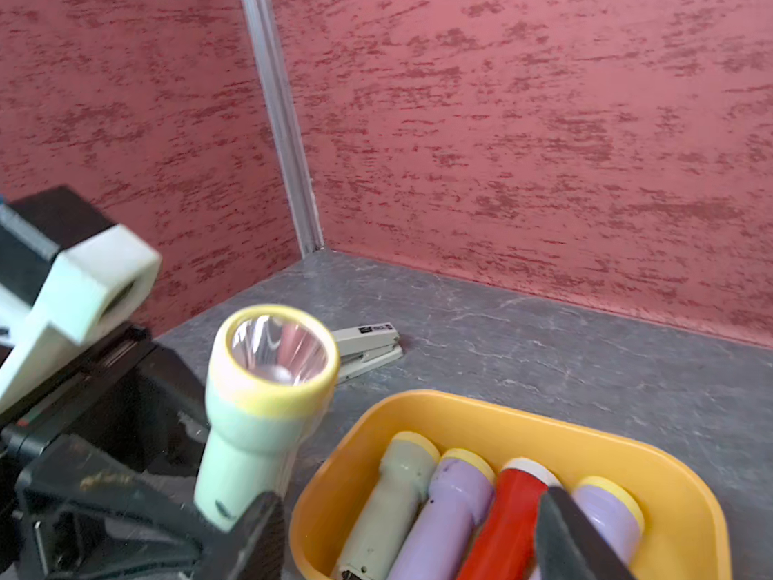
Input: Compute the displacement from the fingertips to the lilac flashlight at (x=427, y=562) in the end-effector frame. (in cm)
Output: 1.4 right / 19.9 down / 11.6 forward
Input: Tell me the sideways distance I'd have to cover to line up with the shallow orange-yellow plastic tray at (x=680, y=565). (in cm)
Output: 17.4 right
Input: Forward distance along the gripper's axis, fingertips to the shallow orange-yellow plastic tray at (x=680, y=565)? (in cm) Leave out the unit.
Output: 12.0
Input: Wrist camera view: which way, up or down, to aim the gripper at the shallow orange-yellow plastic tray at (x=680, y=565)?
Output: down
